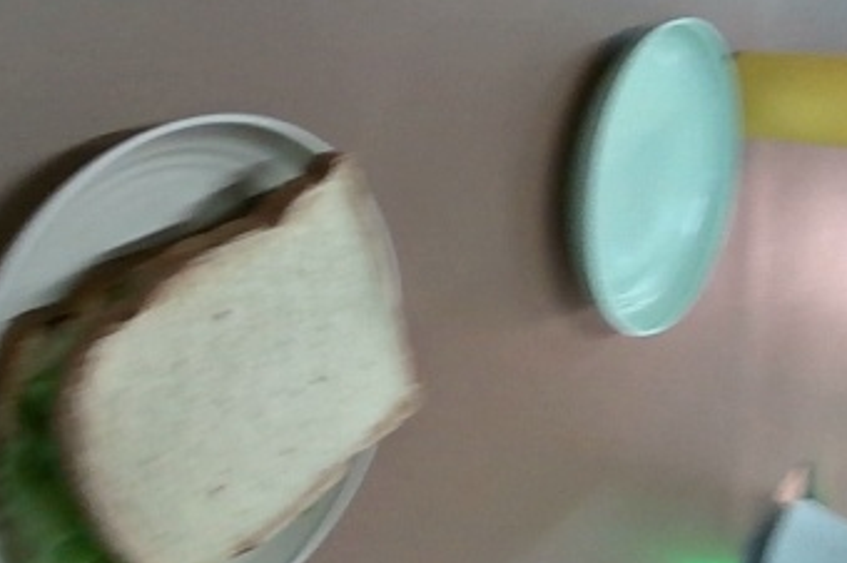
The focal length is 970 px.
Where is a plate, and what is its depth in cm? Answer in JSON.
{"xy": [656, 158], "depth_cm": 62.7}
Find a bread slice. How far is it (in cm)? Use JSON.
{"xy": [247, 362], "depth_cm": 33.1}
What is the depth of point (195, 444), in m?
0.317
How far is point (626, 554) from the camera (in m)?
0.710
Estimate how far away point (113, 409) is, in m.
0.293
